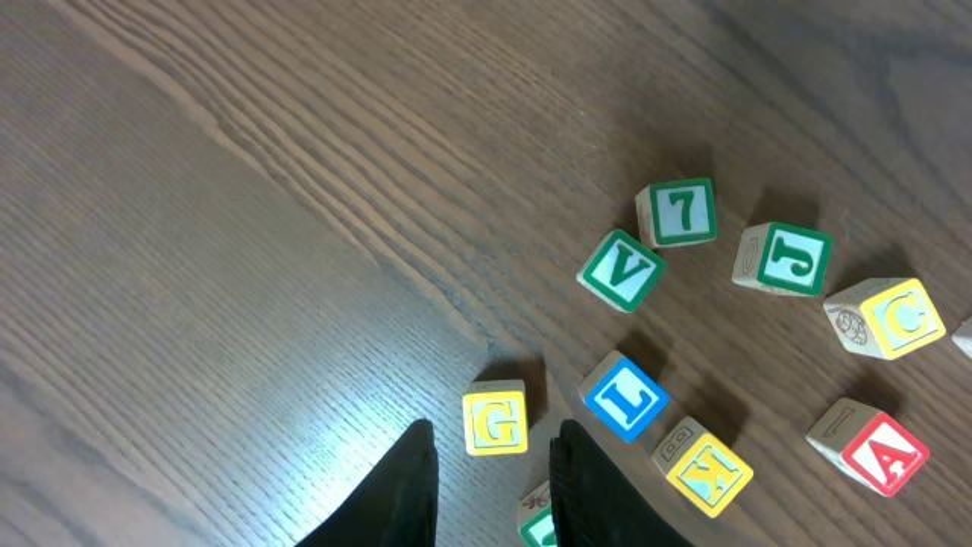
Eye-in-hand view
Suppose a calibration error shifted a marker from the yellow-faced cube at (494, 400) to the yellow block at (899, 310). In which direction is the shift, right or left? Format: JSON
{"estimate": "right"}
Going from the bottom of the image toward the top, which do you get to later: the yellow-faced cube at (494, 400) or the green-lettered cube at (623, 271)? Format: JSON
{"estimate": "the green-lettered cube"}
Between the yellow block at (899, 310) and the image centre, which has the smaller pixel x-coordinate, the object or the centre? Format: JSON
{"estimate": "the centre"}
If a banner gradually covered the image from the top down, which of the yellow block at (899, 310) or the yellow-faced cube at (494, 400) would be hidden first? Format: JSON
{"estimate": "the yellow block"}
